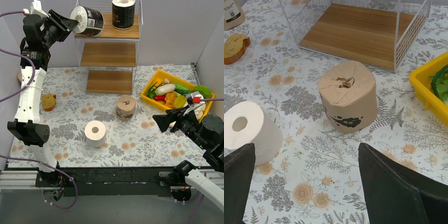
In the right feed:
Question: How far across, left or right, is the tan roll at pixel column 348, row 96 from the jaws?
Answer: Close to 0.073 metres right.

Question: Do we move right or left to line up with the white roll at pixel column 247, row 129?
Answer: Confirmed: left.

Question: distance from camera to the white roll at pixel column 247, row 129?
Answer: Maybe 0.454 metres.

